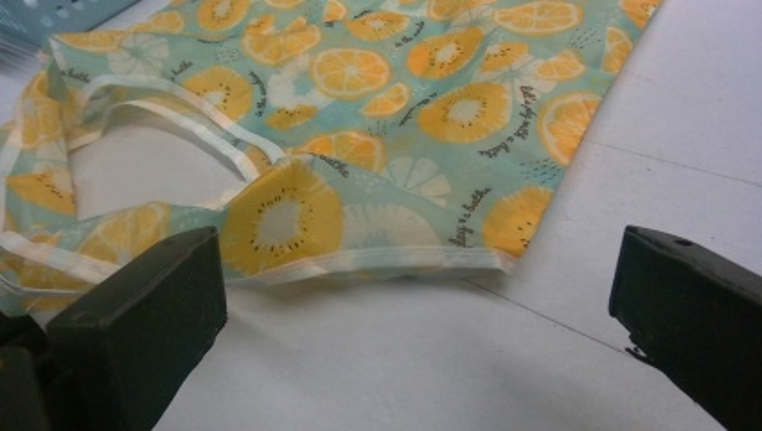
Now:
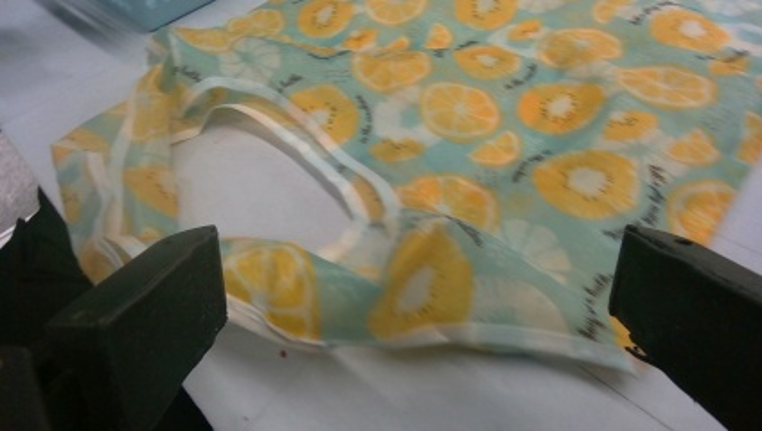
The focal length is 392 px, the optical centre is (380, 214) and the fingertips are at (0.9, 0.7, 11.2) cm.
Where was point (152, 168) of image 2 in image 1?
[46, 172]
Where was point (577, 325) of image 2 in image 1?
[449, 236]
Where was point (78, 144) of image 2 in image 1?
out of view
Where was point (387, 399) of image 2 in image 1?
[280, 343]
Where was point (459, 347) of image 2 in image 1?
[344, 281]
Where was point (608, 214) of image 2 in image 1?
[483, 135]
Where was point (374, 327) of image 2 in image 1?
[238, 262]
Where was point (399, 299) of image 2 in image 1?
[260, 231]
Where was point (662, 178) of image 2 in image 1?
[532, 96]
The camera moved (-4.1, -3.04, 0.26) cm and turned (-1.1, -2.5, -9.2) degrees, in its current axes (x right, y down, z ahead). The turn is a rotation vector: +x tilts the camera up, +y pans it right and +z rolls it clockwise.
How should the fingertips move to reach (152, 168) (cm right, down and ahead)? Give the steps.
In image 1: (46, 172)
Lens distortion: small
With the camera's turn undone = (46, 172) rotated by (1.1, 2.5, 9.2) degrees = (84, 116)
Shift in x = 84 - 152 = -68 px
Pixels from centre = 84 - 380 = -296 px
Depth = (focal length * move right - pixels from centre * move ahead) / shift = (392 * (-4.1) - (-296) * 0.26) / (-68) = (-1607.2 - (-76.96)) / (-68) = -1530.24 / (-68) = 22.5 cm
Right of the camera = (x - centre x) * depth / focal length = (152 - 380) * 22.5 / 392 = -13.1 cm
Down from the camera = (y - centre y) * depth / focal length = (168 - 214) * 22.5 / 392 = -2.6 cm
From the fingertips = (right, down, depth) - fingertips = (-13.1, -2.6, 22.5) - (0.9, 0.7, 11.2) = (-14.0, -3.3, 11.3) cm
Between the fingers? no
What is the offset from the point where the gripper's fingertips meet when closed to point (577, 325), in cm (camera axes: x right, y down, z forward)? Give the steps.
In image 1: (449, 236)
Lens distortion: small
With the camera's turn undone = (449, 236) rotated by (1.1, 2.5, 9.2) degrees = (463, 241)
Shift in x = 463 - 577 = -114 px
Pixels from centre = 463 - 380 = 83 px
Depth = (focal length * move right - pixels from centre * move ahead) / shift = (392 * (-4.1) - 83 * 0.26) / (-114) = (-1607.2 - 21.58) / (-114) = -1628.78 / (-114) = 14.3 cm
Right of the camera = (x - centre x) * depth / focal length = (577 - 380) * 14.3 / 392 = 7.2 cm
Down from the camera = (y - centre y) * depth / focal length = (325 - 214) * 14.3 / 392 = 4.0 cm
From the fingertips = (right, down, depth) - fingertips = (7.2, 4.0, 14.3) - (0.9, 0.7, 11.2) = (6.3, 3.3, 3.1) cm
Between the fingers? no
